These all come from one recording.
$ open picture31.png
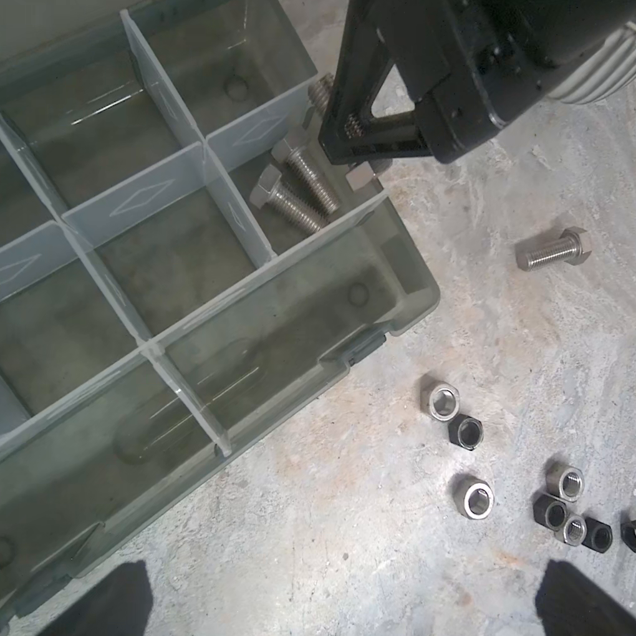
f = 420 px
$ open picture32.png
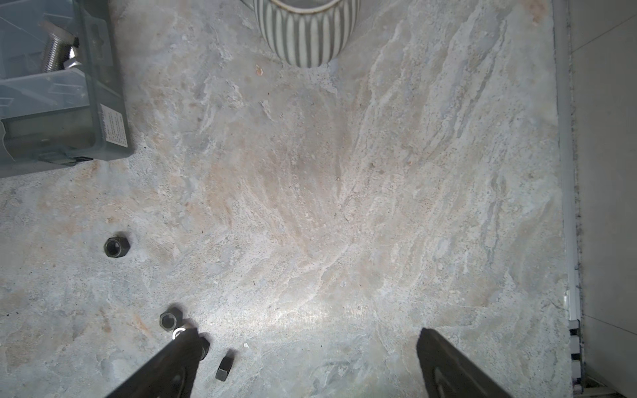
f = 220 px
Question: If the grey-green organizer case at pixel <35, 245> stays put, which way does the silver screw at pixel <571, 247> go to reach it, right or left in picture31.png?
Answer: Left

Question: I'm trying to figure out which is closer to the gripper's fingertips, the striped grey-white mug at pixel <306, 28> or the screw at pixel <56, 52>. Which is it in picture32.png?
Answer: The striped grey-white mug

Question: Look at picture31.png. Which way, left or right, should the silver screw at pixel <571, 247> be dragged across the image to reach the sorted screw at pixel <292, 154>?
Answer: Left

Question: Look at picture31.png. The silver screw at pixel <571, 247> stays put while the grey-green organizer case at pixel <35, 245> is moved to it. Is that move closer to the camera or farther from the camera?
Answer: Farther

